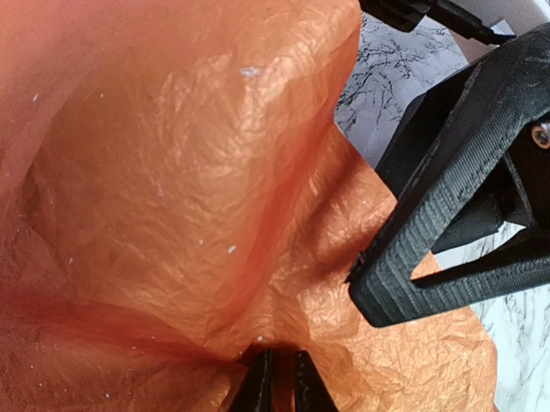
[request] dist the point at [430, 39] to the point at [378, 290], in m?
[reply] approx. 0.221m
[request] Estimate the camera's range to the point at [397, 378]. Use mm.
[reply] approx. 92mm
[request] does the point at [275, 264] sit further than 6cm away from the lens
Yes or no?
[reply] yes
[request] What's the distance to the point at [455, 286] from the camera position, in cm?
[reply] approx. 6.1cm
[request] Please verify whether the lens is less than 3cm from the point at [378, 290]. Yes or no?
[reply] no
